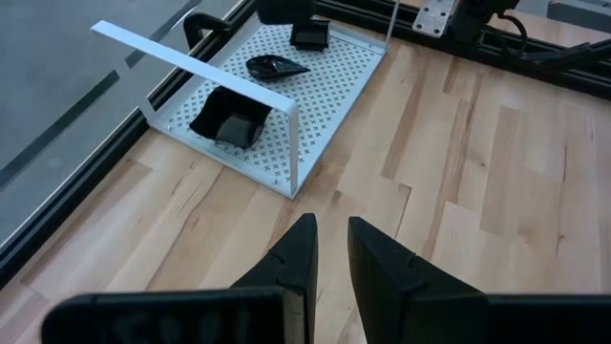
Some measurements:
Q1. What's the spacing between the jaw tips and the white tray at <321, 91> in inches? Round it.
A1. approximately 15 in

